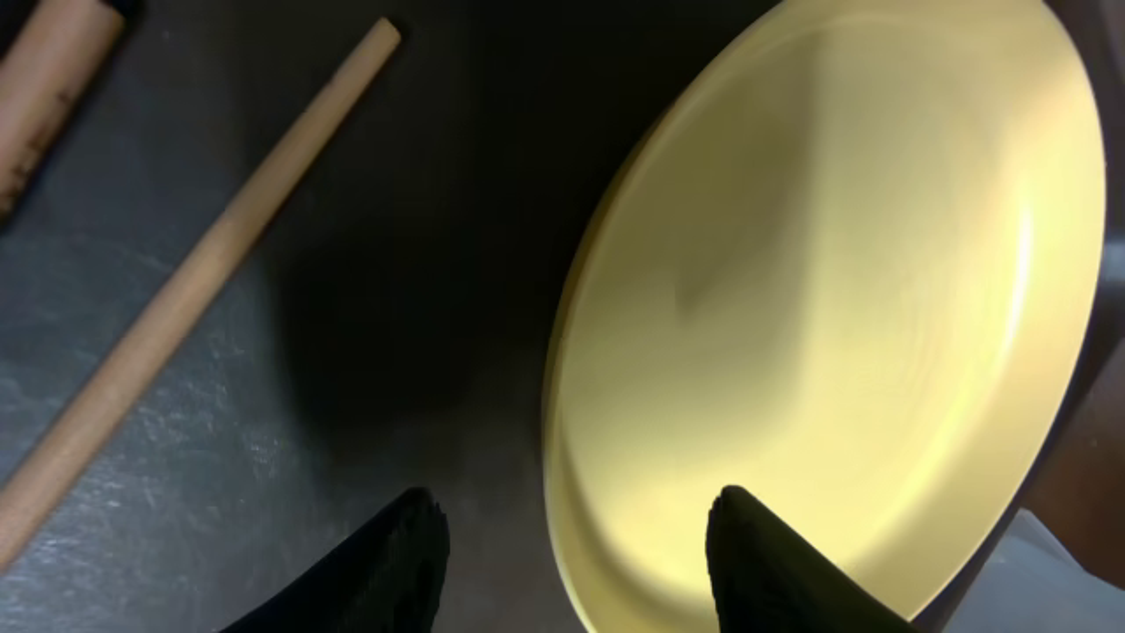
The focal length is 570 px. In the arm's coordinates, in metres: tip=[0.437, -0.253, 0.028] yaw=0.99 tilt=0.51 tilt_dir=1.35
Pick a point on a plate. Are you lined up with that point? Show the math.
Plate: pixel (827, 308)
Spot straight below the gripper: (495, 438)
Error right in the picture ≈ 0.093 m
Error up in the picture ≈ 0.019 m
Picture right, in the arm's axes = (cos(yaw), sin(yaw)) = (cos(0.99), sin(0.99)) = (0.549, 0.836)
Picture up, in the arm's axes = (-sin(yaw), cos(yaw)) = (-0.836, 0.549)
Move = error right · picture right + error up · picture up = 0.093 · (0.549, 0.836) + 0.019 · (-0.836, 0.549) = (0.035, 0.088) m
New position = tip + move = (0.437, -0.253) + (0.035, 0.088) = (0.472, -0.165) m
Length of the move = √(0.035² + 0.088²) = 0.095 m
Lined up (within 0.02 m)? 0.095 ≥ 0.02, so no
